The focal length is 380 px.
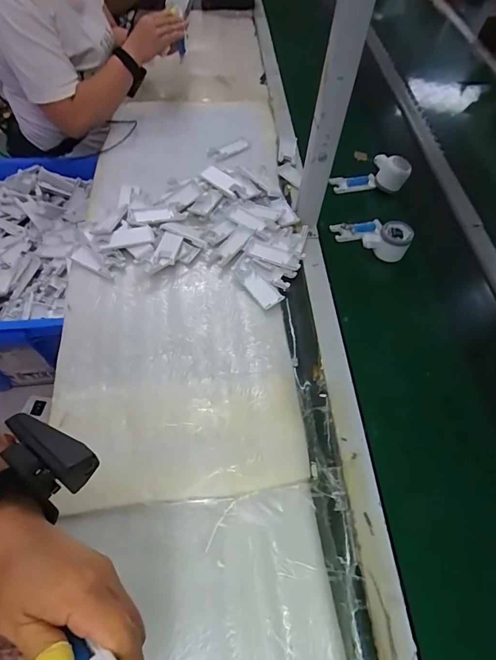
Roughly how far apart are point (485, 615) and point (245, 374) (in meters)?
0.443

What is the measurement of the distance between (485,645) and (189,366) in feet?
1.729

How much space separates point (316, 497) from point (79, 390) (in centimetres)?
36.4

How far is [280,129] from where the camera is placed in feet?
3.120

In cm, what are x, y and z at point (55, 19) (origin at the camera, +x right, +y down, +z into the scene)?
(-44.8, -71.7, 92.7)

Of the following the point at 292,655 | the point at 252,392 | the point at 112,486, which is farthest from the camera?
the point at 252,392

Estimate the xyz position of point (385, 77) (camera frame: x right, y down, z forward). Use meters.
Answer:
(0.408, -0.747, 1.221)

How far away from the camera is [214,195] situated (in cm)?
79.1

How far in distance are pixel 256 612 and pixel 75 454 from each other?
0.301 meters

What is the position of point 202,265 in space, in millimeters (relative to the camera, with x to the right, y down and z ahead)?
(-82, -112, 688)

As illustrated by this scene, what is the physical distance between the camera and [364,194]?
87.8 cm

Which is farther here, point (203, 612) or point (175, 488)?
point (175, 488)

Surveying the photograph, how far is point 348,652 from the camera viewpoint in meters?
0.390

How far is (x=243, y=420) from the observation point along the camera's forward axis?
1.706ft

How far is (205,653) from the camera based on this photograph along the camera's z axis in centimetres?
37.9

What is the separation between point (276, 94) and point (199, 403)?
36.00 inches

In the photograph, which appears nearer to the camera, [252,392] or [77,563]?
[77,563]

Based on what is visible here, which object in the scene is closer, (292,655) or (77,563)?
(77,563)

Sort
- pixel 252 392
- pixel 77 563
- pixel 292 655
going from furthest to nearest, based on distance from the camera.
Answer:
1. pixel 252 392
2. pixel 292 655
3. pixel 77 563

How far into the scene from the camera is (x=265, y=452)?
494 mm

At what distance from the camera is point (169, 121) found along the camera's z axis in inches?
39.00

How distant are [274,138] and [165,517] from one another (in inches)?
32.95

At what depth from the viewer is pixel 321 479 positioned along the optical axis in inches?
19.45
